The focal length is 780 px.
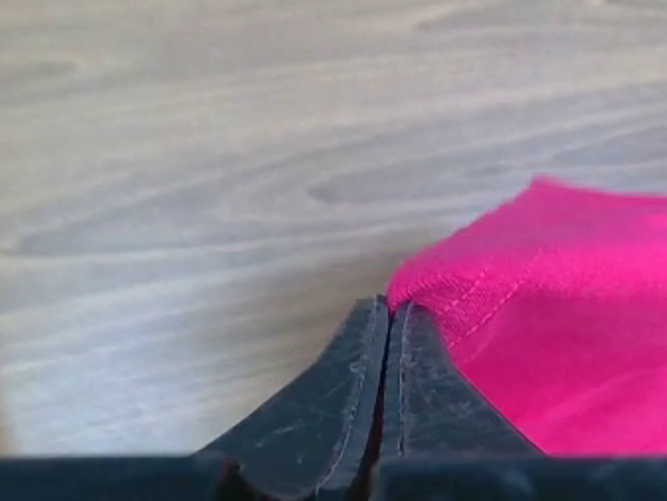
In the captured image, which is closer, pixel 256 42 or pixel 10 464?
pixel 10 464

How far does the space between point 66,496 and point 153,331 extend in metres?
0.294

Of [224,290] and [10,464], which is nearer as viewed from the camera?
[10,464]

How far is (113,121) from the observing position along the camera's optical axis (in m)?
0.332

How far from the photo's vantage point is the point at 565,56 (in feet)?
1.174

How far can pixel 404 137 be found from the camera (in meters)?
0.344

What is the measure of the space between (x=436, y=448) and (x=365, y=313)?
0.057 meters

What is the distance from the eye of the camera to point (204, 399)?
0.320 metres

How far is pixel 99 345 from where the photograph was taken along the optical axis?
1.047 ft

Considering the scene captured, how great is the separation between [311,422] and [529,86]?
29.8 cm

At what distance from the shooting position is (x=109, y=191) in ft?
1.074

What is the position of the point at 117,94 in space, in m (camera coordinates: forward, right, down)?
(0.333, -0.089, -0.065)

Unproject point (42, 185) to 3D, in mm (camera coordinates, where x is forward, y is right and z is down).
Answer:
(325, -116, -26)

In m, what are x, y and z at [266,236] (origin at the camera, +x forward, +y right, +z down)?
(0.332, -0.027, -0.006)

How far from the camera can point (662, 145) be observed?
1.171ft

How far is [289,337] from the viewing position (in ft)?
1.072

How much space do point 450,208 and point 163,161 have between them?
124 mm

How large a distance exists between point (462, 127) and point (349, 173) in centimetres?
5.6

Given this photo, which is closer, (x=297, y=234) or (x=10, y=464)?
(x=10, y=464)

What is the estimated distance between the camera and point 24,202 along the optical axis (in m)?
0.324

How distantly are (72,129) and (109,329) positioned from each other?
8.3 cm

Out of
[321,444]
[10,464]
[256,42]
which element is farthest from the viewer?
[256,42]

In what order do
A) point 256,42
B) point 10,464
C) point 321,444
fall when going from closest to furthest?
point 10,464 < point 321,444 < point 256,42
